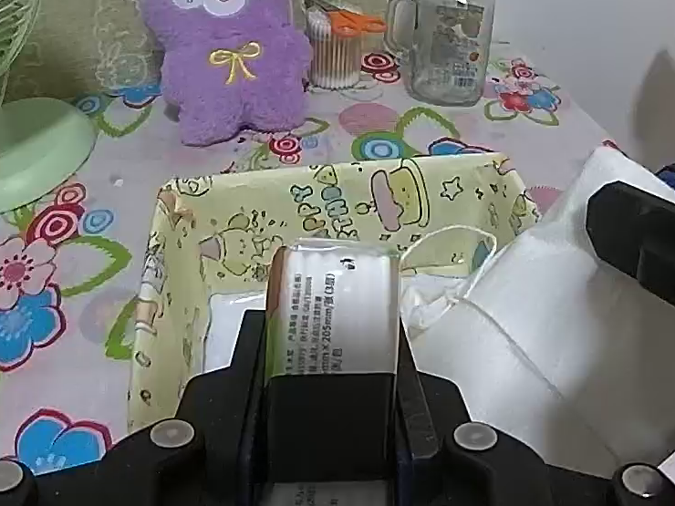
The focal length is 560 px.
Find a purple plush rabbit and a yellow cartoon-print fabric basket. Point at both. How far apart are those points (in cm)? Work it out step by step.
Purple plush rabbit: at (228, 38), depth ≈ 45.5 cm
Yellow cartoon-print fabric basket: at (219, 239), depth ≈ 31.3 cm
Gap in the image plane ≈ 15.3 cm
Depth gap = 45.5 − 31.3 = 14.2 cm
Distance = √(gap in the image plane² + depth gap²) = √(15.3² + 14.2²) = 20.9 cm
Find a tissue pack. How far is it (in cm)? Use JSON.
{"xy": [330, 321], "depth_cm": 9.0}
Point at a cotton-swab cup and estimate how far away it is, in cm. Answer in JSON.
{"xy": [337, 56], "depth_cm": 53.9}
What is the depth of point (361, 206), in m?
0.312
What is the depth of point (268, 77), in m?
0.472
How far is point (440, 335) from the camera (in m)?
0.132
